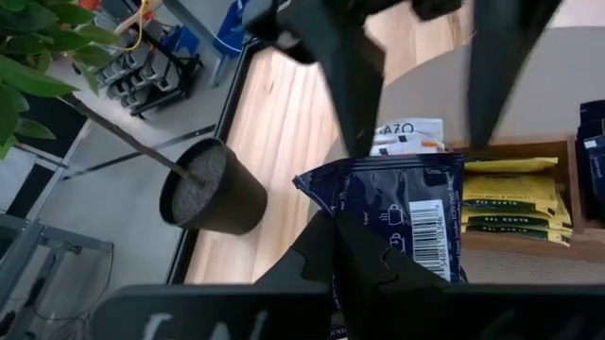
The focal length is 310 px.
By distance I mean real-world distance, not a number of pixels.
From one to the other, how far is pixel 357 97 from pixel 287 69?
447 mm

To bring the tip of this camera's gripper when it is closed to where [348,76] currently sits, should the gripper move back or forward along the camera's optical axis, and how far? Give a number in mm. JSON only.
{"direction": "forward", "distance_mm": 23}

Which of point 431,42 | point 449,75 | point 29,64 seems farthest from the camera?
point 431,42

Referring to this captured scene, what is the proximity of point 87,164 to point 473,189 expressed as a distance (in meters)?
4.49

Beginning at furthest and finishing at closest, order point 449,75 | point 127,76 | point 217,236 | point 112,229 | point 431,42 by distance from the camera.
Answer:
point 127,76 → point 112,229 → point 217,236 → point 431,42 → point 449,75

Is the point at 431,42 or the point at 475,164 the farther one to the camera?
the point at 431,42

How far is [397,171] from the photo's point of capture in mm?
113

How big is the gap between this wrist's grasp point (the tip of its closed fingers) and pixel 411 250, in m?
0.03

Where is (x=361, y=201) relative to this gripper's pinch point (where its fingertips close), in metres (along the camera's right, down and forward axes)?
(0.010, -0.009, 0.002)

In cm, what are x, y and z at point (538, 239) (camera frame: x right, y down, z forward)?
(14.2, 4.1, 18.5)

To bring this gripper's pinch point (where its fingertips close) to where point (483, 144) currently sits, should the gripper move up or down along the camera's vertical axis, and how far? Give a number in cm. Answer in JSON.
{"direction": "up", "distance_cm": 2.9}

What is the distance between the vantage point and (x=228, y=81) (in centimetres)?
256.7

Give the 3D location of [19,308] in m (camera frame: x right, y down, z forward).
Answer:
(-2.201, 1.046, 2.341)

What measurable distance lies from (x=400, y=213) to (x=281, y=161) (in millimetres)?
344

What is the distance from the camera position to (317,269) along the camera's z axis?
0.07 meters

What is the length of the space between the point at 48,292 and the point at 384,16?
3498mm

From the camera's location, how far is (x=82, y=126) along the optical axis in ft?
13.56

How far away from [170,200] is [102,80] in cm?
311.4

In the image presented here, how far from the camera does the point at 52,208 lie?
12.240ft

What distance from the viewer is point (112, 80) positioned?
279.9cm

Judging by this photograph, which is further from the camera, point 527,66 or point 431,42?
point 431,42

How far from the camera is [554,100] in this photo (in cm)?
27.3

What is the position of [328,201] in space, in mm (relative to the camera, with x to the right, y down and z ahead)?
(8, 10, 109)

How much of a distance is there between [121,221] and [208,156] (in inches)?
102.92

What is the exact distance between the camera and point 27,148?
388.1 cm

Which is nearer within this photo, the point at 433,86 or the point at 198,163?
the point at 433,86

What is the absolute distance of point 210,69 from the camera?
2.89m
